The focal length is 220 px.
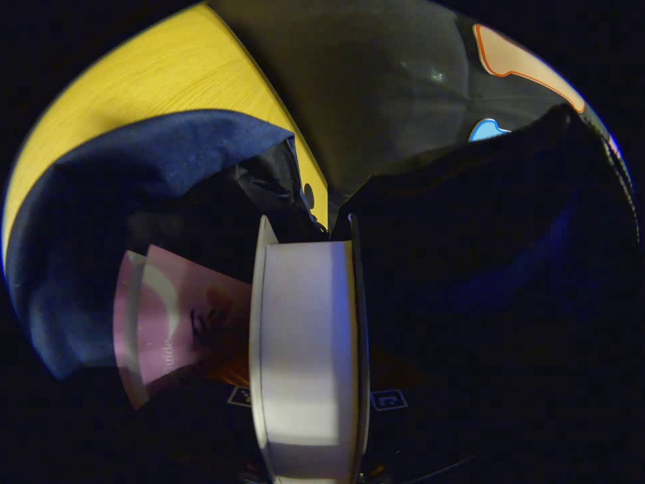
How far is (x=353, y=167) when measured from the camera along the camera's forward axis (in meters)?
0.463

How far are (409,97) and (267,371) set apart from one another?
0.390 meters

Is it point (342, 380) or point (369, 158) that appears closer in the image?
point (342, 380)

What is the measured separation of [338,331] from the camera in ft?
0.216

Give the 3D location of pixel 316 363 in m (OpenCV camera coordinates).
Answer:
(-0.002, 0.046, 0.062)

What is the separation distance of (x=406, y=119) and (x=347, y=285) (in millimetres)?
363

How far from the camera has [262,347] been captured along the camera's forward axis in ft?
0.210

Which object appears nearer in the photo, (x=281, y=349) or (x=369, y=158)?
(x=281, y=349)

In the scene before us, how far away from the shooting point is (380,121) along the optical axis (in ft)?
1.026

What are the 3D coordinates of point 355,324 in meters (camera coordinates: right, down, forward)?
(0.011, 0.031, 0.067)

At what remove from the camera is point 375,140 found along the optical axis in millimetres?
365

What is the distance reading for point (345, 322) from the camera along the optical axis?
6.7cm

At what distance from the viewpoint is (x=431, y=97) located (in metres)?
0.229

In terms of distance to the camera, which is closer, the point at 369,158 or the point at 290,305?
the point at 290,305

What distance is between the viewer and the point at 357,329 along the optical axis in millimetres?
66

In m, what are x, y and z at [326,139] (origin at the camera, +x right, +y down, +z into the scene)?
(0.008, -0.237, 0.393)

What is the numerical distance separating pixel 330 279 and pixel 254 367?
4.5 centimetres

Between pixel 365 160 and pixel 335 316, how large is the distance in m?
0.436

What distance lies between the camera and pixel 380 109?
0.941 feet

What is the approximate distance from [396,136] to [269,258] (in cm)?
38.3

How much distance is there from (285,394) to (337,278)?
5.2 centimetres
